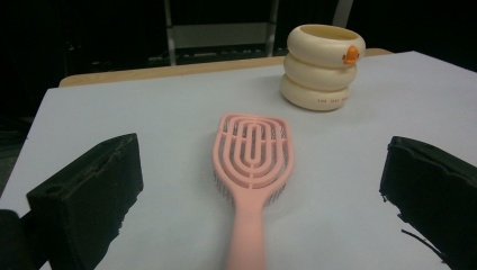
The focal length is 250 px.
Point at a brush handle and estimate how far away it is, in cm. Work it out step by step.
Position in the image: (245, 254)
Endpoints: (232, 236), (262, 236)
Apparent span = 262 - 232 = 30 px
True span ≈ 2.0 cm
Distance = focal length * true span / apparent span = 250 * 2.0 / 30 = 16.7 cm
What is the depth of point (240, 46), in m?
1.880
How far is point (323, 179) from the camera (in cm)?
24.4
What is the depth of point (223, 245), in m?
0.184
